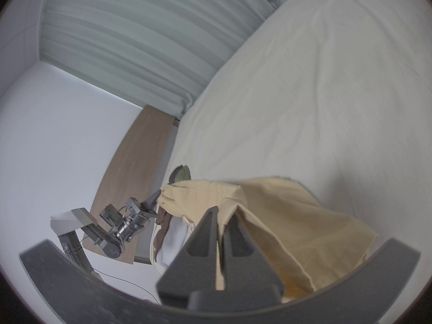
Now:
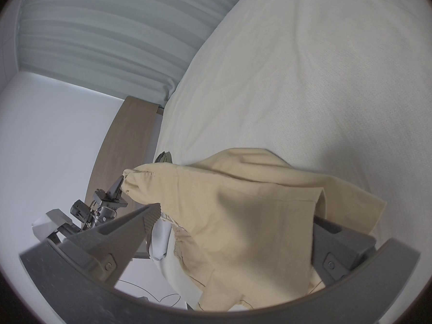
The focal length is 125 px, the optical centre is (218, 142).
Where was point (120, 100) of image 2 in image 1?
[139, 107]
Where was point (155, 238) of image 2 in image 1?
[167, 245]
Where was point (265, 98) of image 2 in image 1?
[287, 138]
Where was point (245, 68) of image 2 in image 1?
[270, 106]
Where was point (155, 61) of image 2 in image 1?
[176, 75]
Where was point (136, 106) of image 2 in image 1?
[154, 115]
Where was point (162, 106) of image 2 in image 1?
[178, 119]
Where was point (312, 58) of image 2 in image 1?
[327, 112]
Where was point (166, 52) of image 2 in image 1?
[188, 69]
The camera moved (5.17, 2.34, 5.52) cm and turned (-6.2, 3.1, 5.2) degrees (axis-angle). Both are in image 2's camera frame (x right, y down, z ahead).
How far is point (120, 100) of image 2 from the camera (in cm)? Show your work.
In image 1: (139, 107)
Lens distortion: too large to triangulate
Depth ~ 117.3 cm
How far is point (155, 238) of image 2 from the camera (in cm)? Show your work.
In image 1: (167, 245)
Lens distortion: too large to triangulate
Depth ~ 39.1 cm
